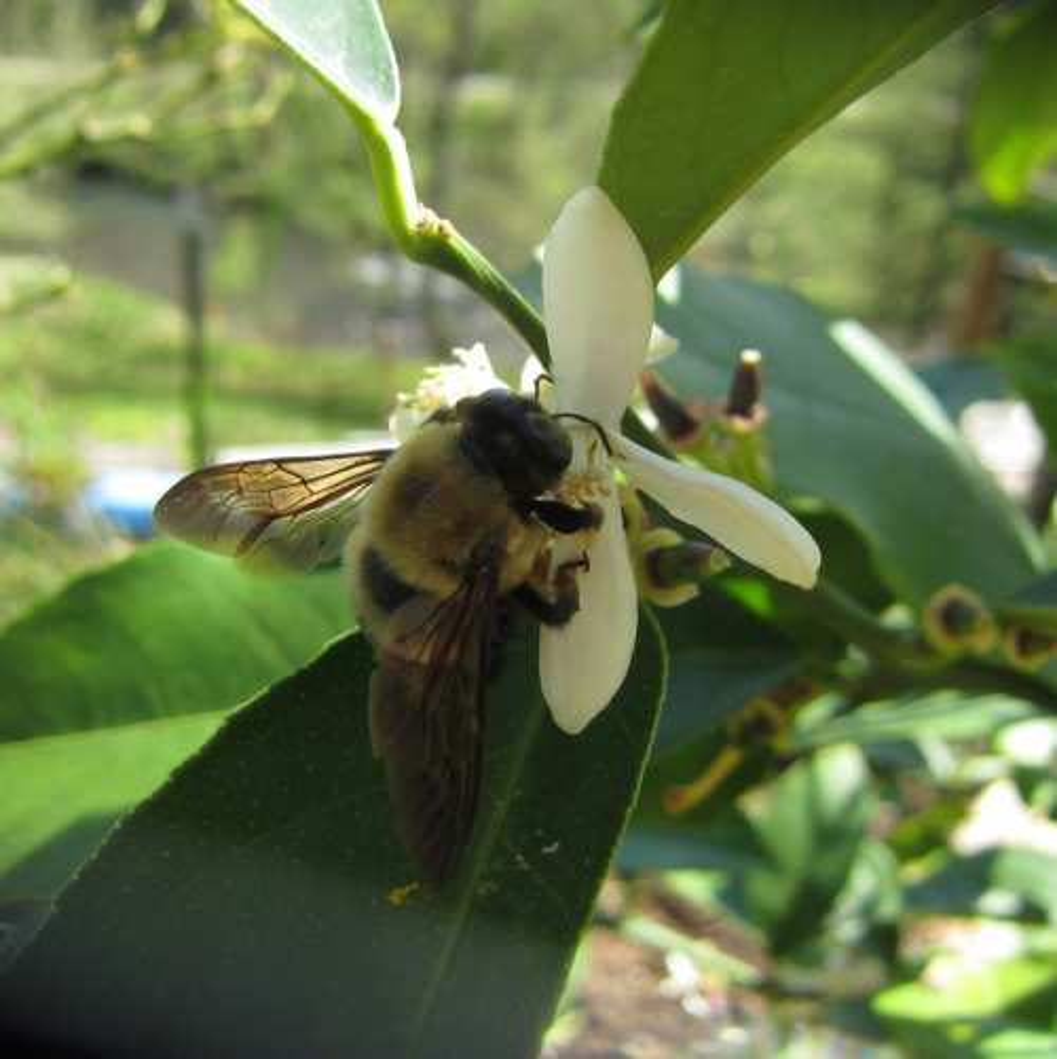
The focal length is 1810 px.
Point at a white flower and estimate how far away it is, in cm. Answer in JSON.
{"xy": [599, 396], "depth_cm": 10.0}
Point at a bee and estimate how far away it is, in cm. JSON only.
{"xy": [417, 580], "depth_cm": 10.4}
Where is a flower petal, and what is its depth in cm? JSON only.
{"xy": [592, 633], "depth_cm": 9.9}
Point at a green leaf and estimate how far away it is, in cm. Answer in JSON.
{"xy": [855, 434], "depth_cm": 14.6}
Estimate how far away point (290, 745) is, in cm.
9.8
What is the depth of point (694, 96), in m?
0.097
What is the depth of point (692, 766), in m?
0.148
